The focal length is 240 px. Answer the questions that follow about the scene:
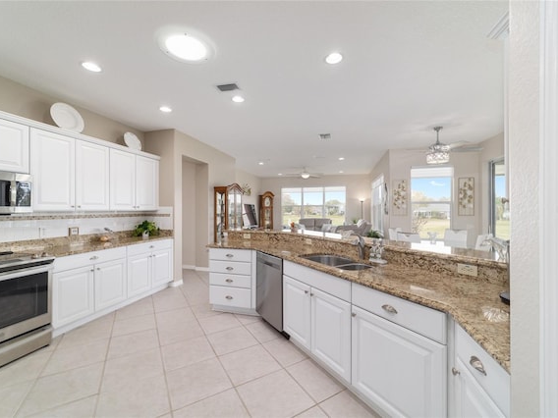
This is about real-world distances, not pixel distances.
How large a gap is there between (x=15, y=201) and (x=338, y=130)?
4316 millimetres

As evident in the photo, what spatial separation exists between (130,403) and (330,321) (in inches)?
59.9

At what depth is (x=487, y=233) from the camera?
4.99m

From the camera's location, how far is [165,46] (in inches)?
78.4

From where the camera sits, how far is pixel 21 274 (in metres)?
2.07

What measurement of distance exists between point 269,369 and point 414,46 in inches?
118

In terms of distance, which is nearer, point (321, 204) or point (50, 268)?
point (50, 268)

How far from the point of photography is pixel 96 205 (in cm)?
320

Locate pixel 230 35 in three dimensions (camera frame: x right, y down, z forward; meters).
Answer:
(-0.38, -1.37, 1.87)

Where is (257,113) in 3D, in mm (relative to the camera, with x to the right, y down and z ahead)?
(-303, -1381, 3406)

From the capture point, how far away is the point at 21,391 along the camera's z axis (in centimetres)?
173

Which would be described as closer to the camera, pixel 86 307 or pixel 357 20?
pixel 357 20

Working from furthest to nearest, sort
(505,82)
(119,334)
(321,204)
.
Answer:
(321,204)
(119,334)
(505,82)

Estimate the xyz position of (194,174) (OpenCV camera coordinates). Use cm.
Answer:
(-189, -78, 525)

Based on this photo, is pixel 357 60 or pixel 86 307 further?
pixel 86 307

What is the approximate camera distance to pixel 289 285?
2350mm

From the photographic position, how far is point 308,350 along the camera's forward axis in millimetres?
2092

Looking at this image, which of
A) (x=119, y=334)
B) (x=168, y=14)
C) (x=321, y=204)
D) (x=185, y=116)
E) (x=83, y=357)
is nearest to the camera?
(x=168, y=14)

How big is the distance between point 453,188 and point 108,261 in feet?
22.2

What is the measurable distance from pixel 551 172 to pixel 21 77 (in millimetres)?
4133

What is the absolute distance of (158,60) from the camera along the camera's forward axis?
2.18 metres

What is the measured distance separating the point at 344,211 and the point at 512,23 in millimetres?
9476

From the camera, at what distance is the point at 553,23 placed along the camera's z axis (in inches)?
21.4
